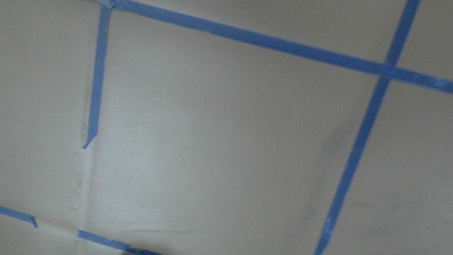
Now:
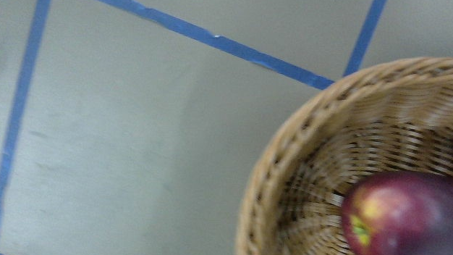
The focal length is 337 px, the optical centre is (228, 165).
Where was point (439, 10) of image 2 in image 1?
out of view
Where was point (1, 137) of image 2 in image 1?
[327, 209]
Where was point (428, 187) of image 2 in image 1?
out of view
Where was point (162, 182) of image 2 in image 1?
out of view
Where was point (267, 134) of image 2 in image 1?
out of view
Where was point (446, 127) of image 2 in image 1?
out of view
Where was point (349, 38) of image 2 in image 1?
out of view
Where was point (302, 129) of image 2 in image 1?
out of view
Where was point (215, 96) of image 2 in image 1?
out of view
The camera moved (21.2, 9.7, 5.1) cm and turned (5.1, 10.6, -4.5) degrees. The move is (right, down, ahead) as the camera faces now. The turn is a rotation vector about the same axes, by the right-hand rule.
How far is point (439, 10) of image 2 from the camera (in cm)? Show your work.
Match in image 1: out of view, so can't triangulate
Depth by eye: about 25.2 cm
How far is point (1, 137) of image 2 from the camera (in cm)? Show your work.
Match in image 1: (327, 209)
Lens distortion: small
With the camera's turn undone = (327, 209) rotated by (-5.1, -10.6, 4.5) degrees = (258, 243)
Shift in x = 258 - 1 = 257 px
Pixels from centre = 258 - 228 = 30 px
Depth = (focal length * move right - pixels from centre * move ahead) / shift = (337 * 21.2 - 30 * 5.1) / 257 = (7144.4 - 153) / 257 = 6991.4 / 257 = 27.2 cm
